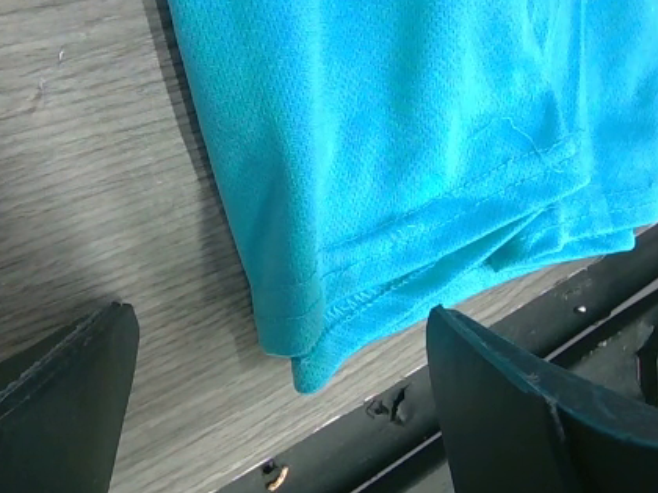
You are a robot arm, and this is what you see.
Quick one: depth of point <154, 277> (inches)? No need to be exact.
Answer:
Approximately 6 in.
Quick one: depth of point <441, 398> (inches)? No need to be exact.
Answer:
Approximately 5 in.
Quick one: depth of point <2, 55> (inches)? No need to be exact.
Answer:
Approximately 5 in.
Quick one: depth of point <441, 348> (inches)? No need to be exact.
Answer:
Approximately 5 in.
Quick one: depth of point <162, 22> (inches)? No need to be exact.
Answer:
Approximately 6 in.
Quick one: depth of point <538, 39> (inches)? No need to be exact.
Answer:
Approximately 8 in.
